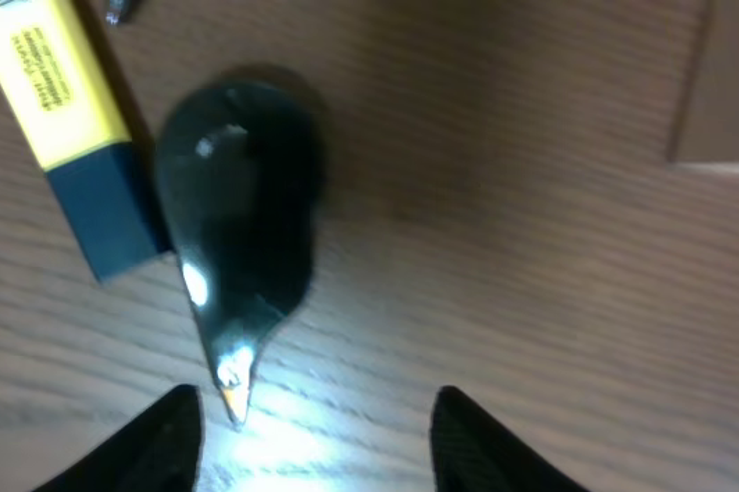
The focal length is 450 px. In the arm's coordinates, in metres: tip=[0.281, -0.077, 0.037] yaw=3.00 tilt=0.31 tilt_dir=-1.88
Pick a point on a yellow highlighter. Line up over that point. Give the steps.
Yellow highlighter: at (29, 29)
Where the gripper would land: (301, 334)
Gap right in the picture: about -0.070 m
Gap up in the picture: about 0.085 m
Picture right, in the arm's axes = (cos(yaw), sin(yaw)) = (cos(3.00), sin(3.00)) = (-0.990, 0.141)
Picture up, in the arm's axes = (-sin(yaw), cos(yaw)) = (-0.141, -0.990)
Move = gap right * picture right + gap up * picture up = -0.070 * (-0.990, 0.141) + 0.085 * (-0.141, -0.990) = (0.057, -0.094) m
New position = tip + move = (0.281, -0.077) + (0.057, -0.094) = (0.338, -0.171) m
Length of the move = sqrt(0.057^2 + (-0.094)^2) = 0.110 m
Already lined up (within 0.02 m)? 0.110 >= 0.02, so no
